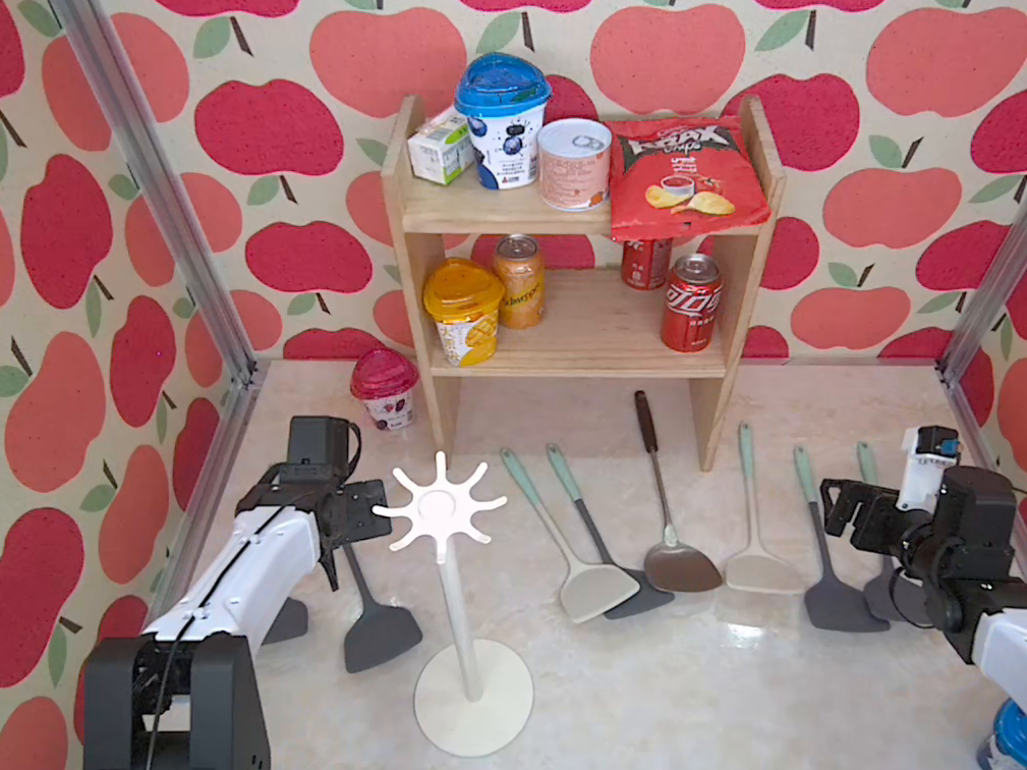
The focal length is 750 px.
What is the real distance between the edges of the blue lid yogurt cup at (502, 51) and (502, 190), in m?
0.134
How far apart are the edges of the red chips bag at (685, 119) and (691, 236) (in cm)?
15.7
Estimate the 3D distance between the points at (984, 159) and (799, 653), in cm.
70.1
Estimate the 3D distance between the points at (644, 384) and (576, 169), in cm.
51.0
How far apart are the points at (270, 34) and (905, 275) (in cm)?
94.5
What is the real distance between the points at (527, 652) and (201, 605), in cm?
48.5
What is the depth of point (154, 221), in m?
1.028
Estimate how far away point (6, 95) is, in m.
0.735
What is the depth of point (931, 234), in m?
1.093
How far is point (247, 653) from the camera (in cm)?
46.7
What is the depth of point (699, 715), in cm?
88.1
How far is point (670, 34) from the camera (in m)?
0.891
